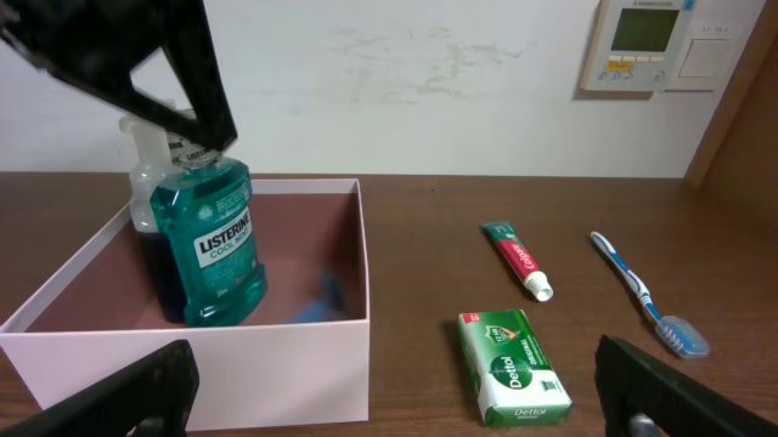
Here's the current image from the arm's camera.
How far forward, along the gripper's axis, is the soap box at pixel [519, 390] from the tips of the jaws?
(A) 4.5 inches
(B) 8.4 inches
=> A
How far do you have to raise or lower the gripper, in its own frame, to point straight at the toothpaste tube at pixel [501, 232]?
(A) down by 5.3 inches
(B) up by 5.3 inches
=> A
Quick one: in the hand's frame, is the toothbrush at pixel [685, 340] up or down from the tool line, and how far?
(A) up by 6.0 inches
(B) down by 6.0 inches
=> B
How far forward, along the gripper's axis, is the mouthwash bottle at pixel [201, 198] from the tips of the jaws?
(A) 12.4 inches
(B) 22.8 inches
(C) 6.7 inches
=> C
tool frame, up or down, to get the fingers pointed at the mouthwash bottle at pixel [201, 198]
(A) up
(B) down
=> B
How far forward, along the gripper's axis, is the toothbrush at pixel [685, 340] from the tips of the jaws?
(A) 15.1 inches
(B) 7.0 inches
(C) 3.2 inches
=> B
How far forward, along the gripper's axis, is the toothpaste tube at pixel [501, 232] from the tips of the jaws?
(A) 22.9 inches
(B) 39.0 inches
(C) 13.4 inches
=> C
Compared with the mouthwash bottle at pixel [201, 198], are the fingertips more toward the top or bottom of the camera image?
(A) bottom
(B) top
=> A
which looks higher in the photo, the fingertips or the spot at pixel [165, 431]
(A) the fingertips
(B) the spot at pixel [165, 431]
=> A
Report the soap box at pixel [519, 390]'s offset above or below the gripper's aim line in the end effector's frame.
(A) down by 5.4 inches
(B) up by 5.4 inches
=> A
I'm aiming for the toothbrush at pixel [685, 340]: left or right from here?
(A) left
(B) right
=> B
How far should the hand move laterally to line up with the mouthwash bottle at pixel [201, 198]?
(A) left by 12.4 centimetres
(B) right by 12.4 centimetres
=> A
